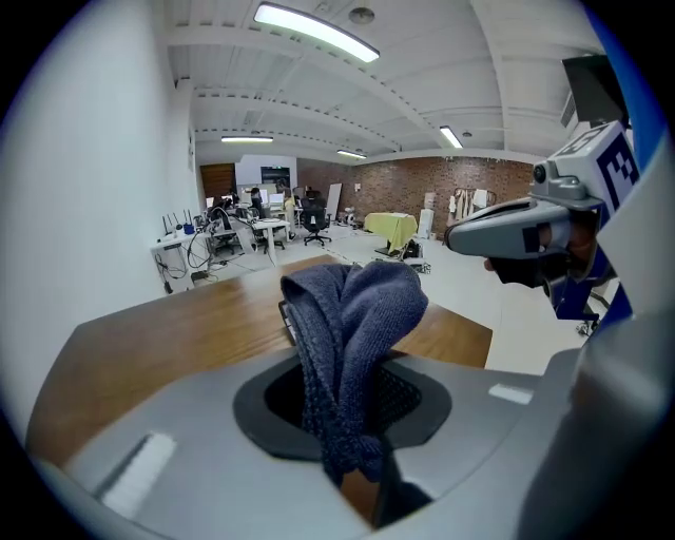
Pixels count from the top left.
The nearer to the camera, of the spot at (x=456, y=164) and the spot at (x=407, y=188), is the spot at (x=456, y=164).
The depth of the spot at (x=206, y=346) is 0.2 m.
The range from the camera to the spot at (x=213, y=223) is 0.9 m.
